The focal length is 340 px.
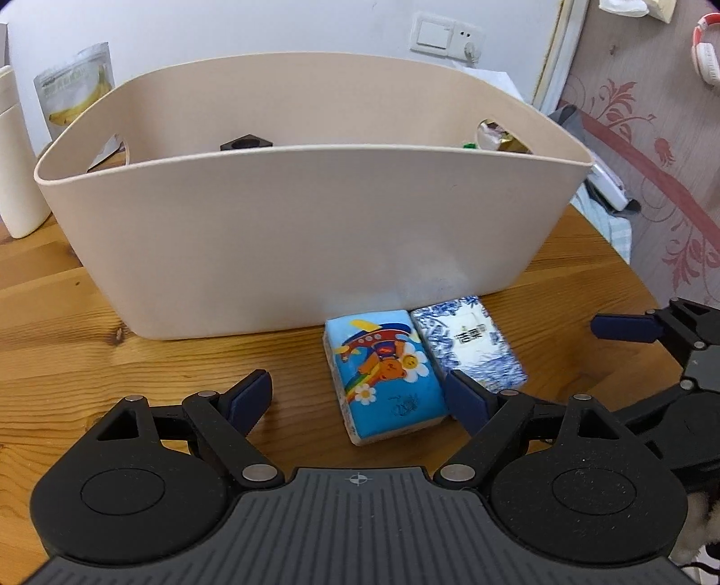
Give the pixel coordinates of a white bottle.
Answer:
(14, 180)

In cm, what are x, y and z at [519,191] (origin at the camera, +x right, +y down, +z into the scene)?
(7.3, -4.7, 13.5)

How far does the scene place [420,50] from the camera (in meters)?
0.536

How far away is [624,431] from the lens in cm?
6.4

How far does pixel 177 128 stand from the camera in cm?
23.1

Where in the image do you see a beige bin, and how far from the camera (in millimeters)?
(315, 225), 121 millimeters

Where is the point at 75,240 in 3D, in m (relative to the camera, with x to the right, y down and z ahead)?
(-0.114, -0.022, 0.098)

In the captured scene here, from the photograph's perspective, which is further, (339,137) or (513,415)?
(339,137)

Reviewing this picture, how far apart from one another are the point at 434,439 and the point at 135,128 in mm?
296

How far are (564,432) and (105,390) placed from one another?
21.5cm

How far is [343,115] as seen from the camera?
276 millimetres

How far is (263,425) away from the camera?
154 millimetres

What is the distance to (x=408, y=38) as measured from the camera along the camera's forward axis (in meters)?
0.510

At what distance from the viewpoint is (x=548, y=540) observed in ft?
0.122

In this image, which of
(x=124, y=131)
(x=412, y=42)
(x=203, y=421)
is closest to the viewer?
(x=203, y=421)

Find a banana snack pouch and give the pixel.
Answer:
(77, 95)

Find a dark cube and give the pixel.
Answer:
(245, 144)

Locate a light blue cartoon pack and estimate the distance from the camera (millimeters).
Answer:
(387, 378), 156 millimeters

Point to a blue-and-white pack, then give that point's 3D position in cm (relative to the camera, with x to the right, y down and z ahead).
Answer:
(468,347), at (5.9, 2.8, 17.3)

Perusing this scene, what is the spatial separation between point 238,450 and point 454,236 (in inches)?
4.89

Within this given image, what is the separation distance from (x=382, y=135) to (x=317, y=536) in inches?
12.67

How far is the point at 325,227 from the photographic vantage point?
12.3cm

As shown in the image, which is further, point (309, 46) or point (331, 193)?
point (309, 46)
